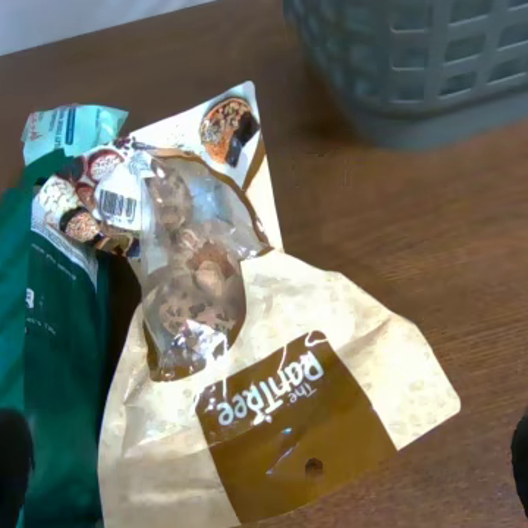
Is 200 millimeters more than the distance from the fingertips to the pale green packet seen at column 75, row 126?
no
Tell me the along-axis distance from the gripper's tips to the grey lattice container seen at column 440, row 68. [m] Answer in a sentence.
The fingertips would draw even with the grey lattice container seen at column 440, row 68 after a forward move of 0.219 meters.
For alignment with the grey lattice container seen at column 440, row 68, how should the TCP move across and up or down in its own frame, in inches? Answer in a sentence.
The alignment correction needed for the grey lattice container seen at column 440, row 68 in the gripper's frame is 3.5 inches to the right and 2.1 inches up.
